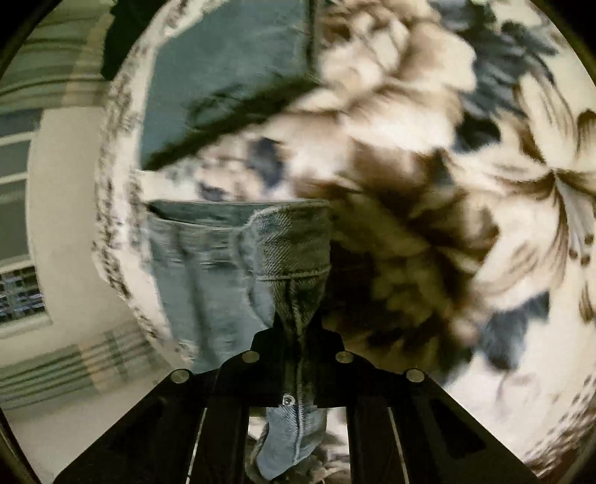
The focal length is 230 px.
what's the real distance the point at (138, 107) to the point at (297, 186)
Tell me briefly.
About 0.497 meters apart.
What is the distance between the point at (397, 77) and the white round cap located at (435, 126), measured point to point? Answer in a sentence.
I don't see a white round cap.
Give me the range from the camera to the shorts located at (291, 253). Answer in a sentence.
The camera is 0.097 meters from the shorts located at (291, 253).
Using depth, how far is the point at (128, 376) from the point at (336, 162)? Tell me briefly.
Roughly 1.748 meters in a straight line.
